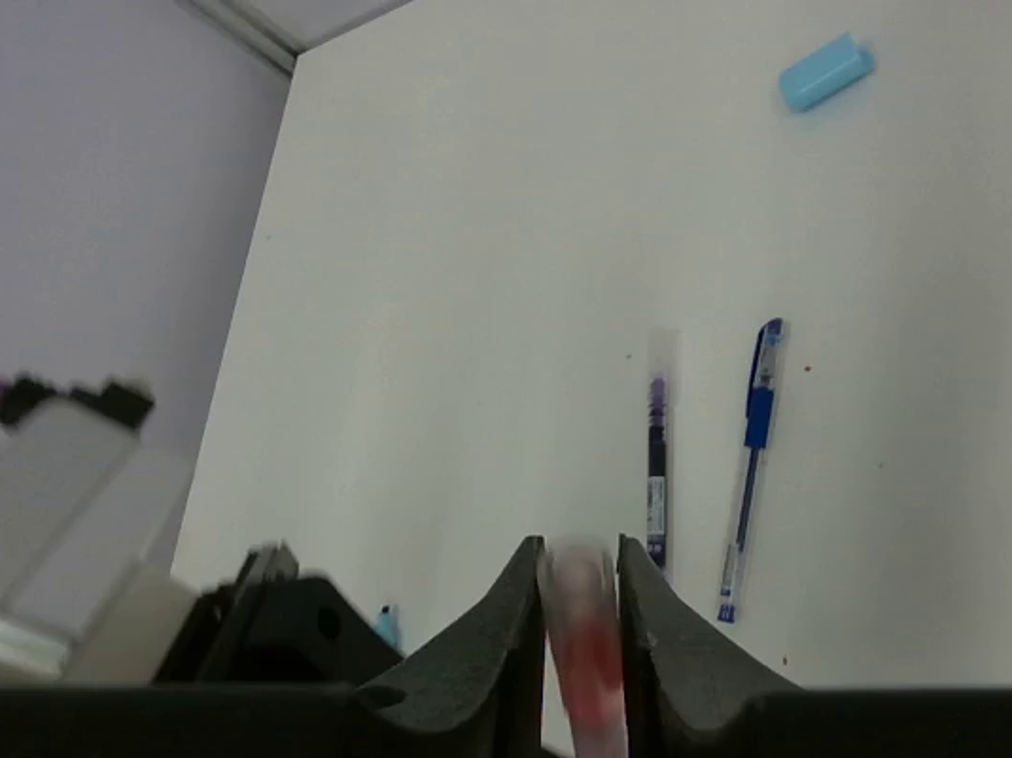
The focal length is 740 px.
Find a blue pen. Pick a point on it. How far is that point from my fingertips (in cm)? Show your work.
Where the fingertips would meet: at (581, 558), depth ~ 14.9 cm
Blue pen: at (765, 373), depth ~ 36.0 cm
Ahead = object depth - fingertip depth = 36.0 - 14.9 = 21.1 cm
Right of the fingertips ~ 8.7 cm
Down from the fingertips ~ -6.1 cm
Distance = sqrt(ahead**2 + right**2 + down**2) = sqrt(21.1**2 + 8.7**2 + (-6.1)**2) = 23.6 cm
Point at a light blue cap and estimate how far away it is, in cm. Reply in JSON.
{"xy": [840, 65], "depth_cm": 36.7}
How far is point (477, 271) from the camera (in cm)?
50.2
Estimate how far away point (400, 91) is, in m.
0.610
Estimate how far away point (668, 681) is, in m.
0.080
